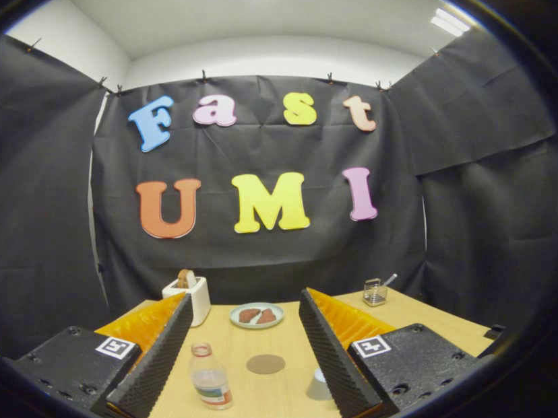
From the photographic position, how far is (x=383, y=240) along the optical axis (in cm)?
106.5

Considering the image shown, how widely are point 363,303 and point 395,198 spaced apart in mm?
675

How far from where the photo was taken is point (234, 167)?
3.293 feet

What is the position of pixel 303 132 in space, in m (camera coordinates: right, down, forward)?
(0.140, -0.459, 1.094)

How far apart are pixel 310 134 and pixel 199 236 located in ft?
2.637

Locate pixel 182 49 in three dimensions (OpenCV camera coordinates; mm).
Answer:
(-806, -1719, 1364)

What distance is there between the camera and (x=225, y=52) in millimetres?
1360

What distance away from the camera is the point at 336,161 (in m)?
1.093

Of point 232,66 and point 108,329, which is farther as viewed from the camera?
point 232,66

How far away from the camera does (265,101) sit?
108.9cm

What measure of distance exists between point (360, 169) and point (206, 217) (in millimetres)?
821

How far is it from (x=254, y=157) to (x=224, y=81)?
0.615m

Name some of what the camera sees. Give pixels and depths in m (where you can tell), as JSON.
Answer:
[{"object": "small glass holder", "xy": [375, 291]}, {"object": "round brown coaster", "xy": [265, 364], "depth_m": 0.422}, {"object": "pale cup", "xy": [320, 386]}, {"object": "small clear bottle", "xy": [210, 376]}, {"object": "plate", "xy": [257, 315], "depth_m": 0.727}, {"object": "wooden table", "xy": [239, 413]}]

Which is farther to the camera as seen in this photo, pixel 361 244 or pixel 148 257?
pixel 361 244

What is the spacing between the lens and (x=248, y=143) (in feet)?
3.393

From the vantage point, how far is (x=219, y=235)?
0.933m

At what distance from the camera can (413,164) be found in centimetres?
114.6

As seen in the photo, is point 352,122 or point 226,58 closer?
point 352,122
